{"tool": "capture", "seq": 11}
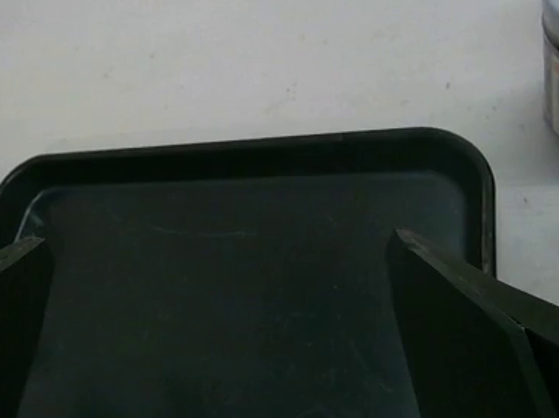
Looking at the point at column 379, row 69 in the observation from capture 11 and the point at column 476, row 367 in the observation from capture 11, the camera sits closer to the point at column 476, row 367 in the observation from capture 11.
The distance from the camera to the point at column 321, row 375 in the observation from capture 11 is 30.0 cm.
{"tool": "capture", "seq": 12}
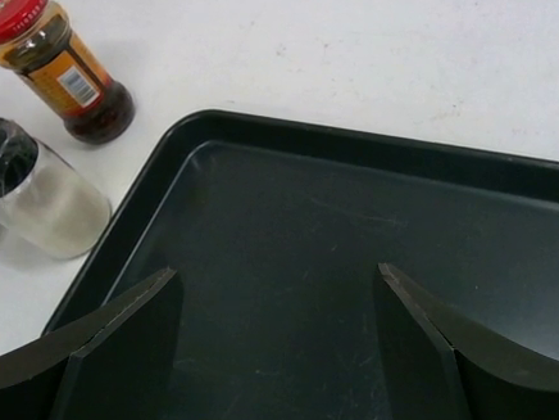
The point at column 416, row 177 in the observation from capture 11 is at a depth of 32.8 cm.
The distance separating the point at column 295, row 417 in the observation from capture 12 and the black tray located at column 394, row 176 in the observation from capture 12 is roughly 17.2 cm.
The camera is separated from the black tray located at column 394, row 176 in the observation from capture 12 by 35.3 cm.
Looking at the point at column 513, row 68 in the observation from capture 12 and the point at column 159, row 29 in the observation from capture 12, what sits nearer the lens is the point at column 513, row 68 in the observation from capture 12.
